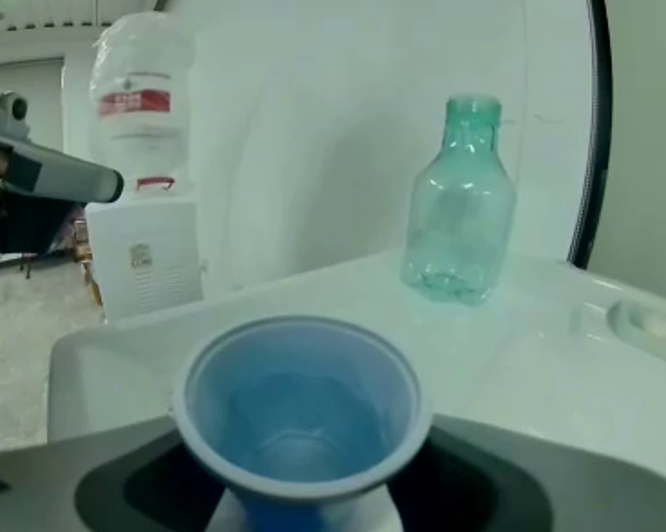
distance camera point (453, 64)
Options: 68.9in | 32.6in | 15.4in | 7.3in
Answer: 15.4in
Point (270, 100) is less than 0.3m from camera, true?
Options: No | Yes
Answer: No
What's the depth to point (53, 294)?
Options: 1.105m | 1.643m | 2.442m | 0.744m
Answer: 1.643m
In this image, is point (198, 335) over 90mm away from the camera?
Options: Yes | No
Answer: Yes
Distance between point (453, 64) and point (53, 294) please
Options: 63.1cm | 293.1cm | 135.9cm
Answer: 293.1cm
